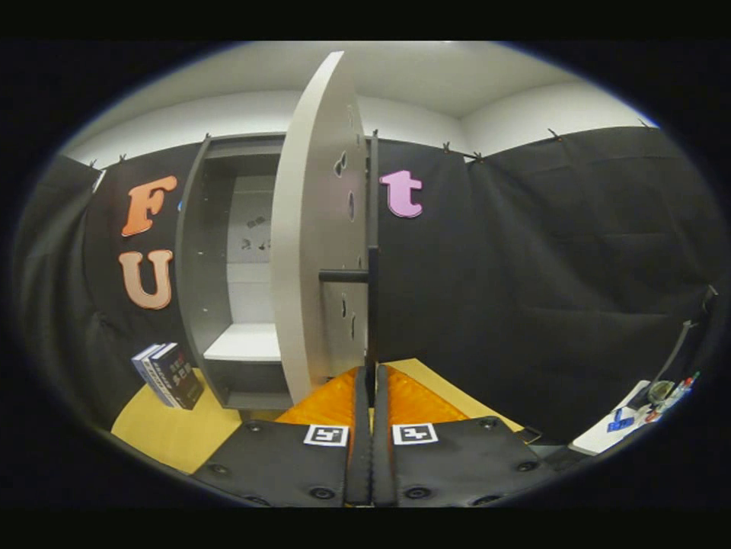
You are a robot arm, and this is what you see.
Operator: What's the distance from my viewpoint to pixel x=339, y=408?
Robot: 9.7 centimeters.
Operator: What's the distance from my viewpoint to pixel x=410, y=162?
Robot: 110.9 centimeters.
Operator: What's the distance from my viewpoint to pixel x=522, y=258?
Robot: 100.0 centimeters.
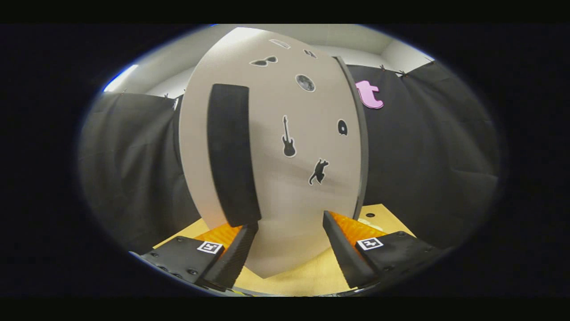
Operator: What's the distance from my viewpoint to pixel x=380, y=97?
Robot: 75.8 centimeters.
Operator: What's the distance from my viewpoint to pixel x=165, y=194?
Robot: 89.8 centimeters.
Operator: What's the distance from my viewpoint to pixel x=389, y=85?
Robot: 71.9 centimeters.
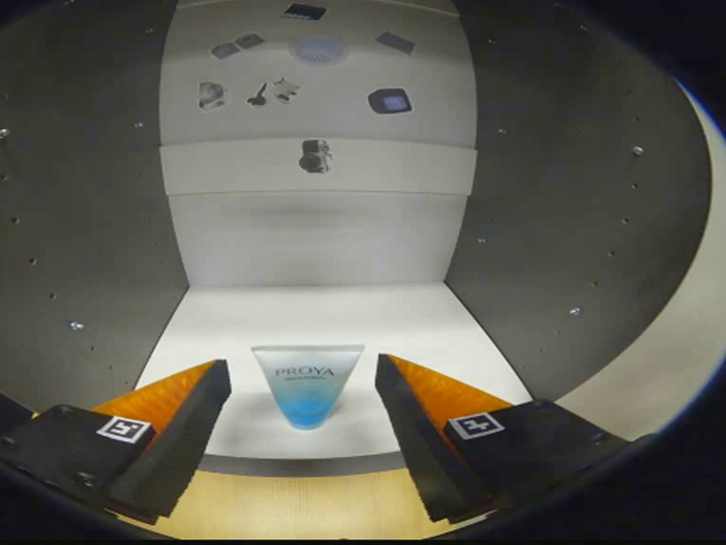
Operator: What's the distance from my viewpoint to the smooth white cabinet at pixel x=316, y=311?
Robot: 35.1 centimeters.
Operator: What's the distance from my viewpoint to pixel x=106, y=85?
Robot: 13.9 centimeters.
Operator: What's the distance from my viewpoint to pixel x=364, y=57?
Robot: 24.7 centimeters.
